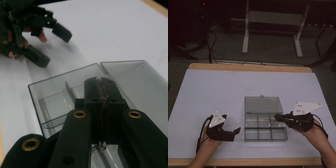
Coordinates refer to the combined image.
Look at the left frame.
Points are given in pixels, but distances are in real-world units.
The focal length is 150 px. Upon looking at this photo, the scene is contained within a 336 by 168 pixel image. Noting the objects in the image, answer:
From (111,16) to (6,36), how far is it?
33.0 cm

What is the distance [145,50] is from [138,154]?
1.137 ft

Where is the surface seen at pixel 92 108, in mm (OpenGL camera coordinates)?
(4, -13, -81)

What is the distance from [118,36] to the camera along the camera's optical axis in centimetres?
39.7

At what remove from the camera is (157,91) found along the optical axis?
28.6cm

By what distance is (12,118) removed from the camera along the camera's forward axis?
0.817ft

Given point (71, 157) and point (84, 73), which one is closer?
point (71, 157)

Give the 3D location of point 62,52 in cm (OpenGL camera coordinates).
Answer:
(-4.9, 7.2, -35.1)

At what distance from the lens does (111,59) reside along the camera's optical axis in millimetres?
340

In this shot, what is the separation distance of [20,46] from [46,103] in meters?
0.10

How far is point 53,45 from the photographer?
1.207 feet

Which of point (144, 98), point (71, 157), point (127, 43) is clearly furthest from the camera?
point (127, 43)

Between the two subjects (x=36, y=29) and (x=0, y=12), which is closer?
(x=0, y=12)

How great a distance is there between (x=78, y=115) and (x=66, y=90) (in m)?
0.20

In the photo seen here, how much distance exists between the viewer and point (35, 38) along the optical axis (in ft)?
1.26

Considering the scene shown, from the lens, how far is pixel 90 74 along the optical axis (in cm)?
27.8

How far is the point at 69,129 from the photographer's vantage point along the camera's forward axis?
64mm
